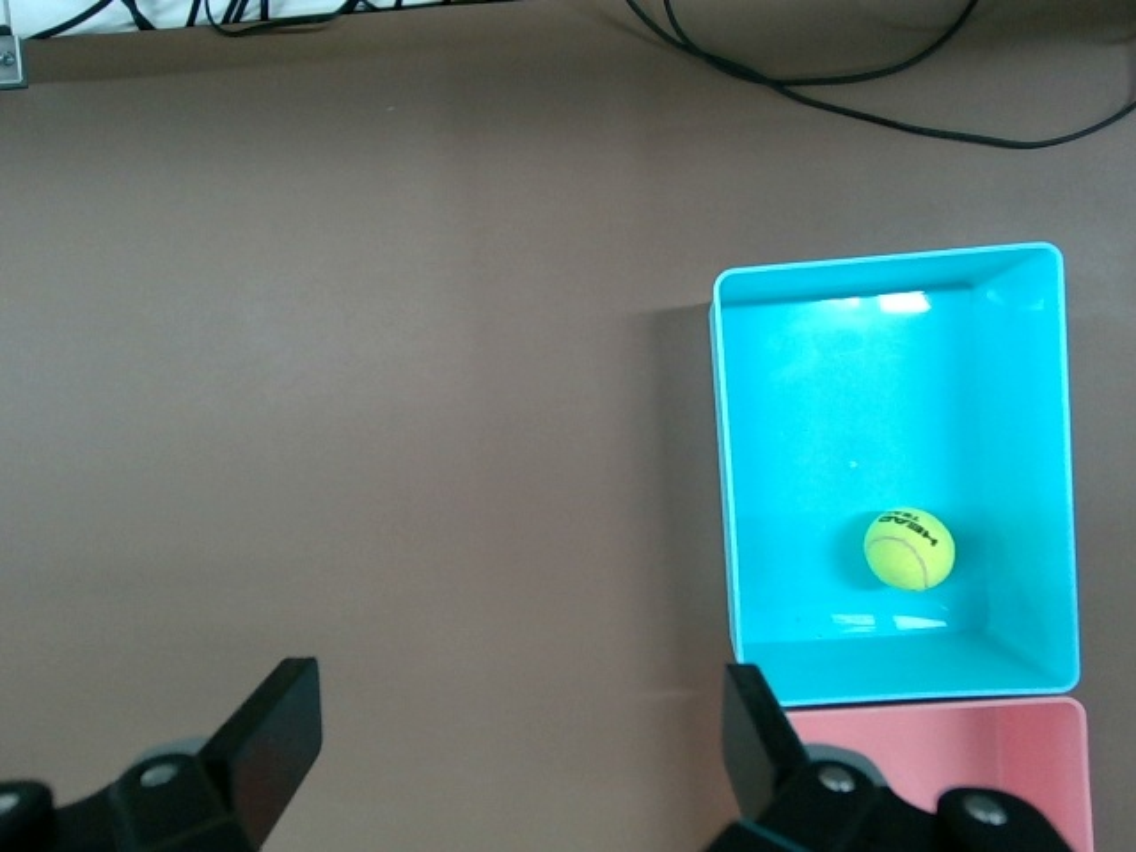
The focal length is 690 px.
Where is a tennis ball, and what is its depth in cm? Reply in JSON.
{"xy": [907, 549], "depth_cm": 52.9}
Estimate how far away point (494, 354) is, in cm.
60.2
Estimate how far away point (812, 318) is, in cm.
58.4
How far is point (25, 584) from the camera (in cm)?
64.2
